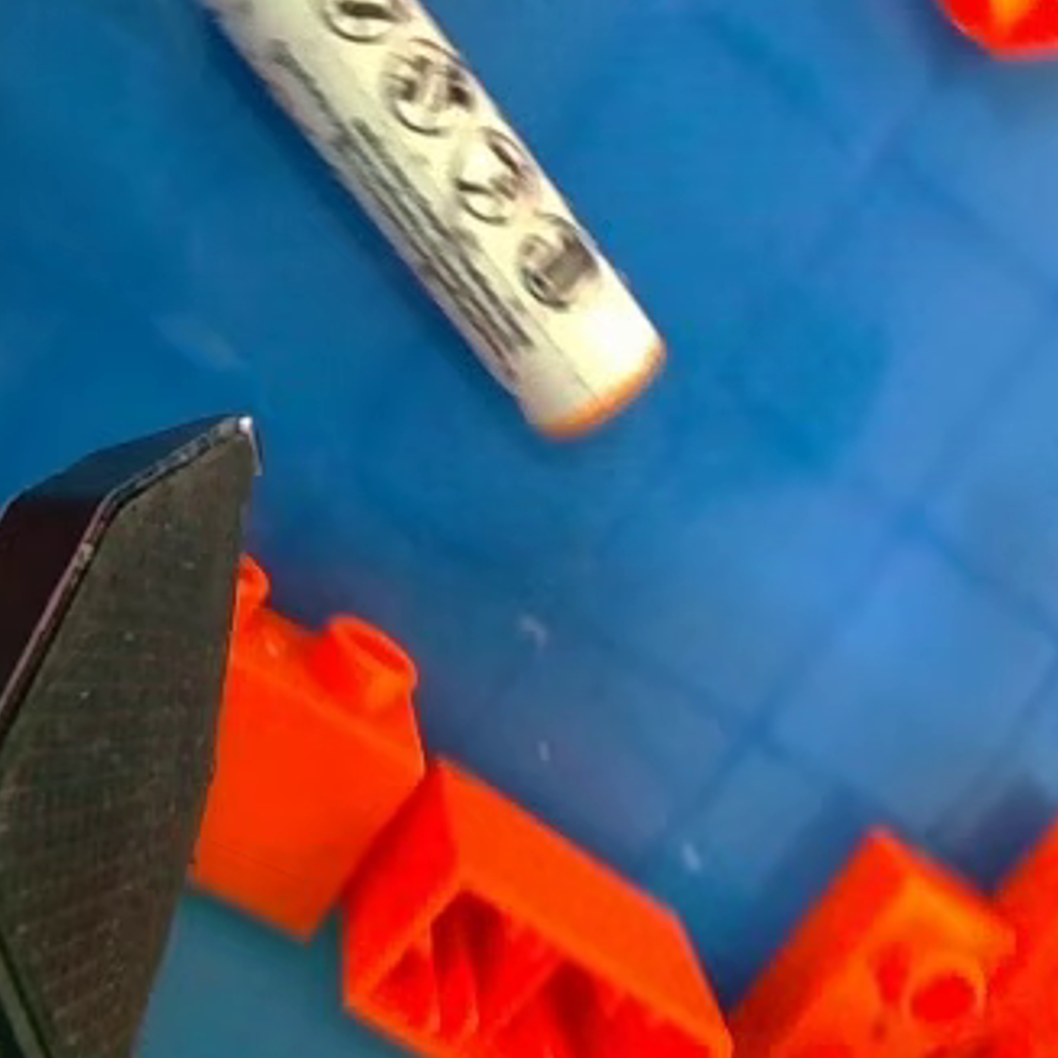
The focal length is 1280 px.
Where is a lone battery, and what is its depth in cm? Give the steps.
Position in the image: (428, 160)
Opposite edges: (368, 215), (500, 116)
Span in the image = sqrt((500 - 368)^2 + (215 - 116)^2) = 165 px
True span: about 1.5 cm
Distance from the camera = focal length * true span / span in the image = 1280 * 1.5 / 165 = 11.6 cm
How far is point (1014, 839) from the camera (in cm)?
15.2
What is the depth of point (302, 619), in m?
0.130
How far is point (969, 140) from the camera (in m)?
0.136
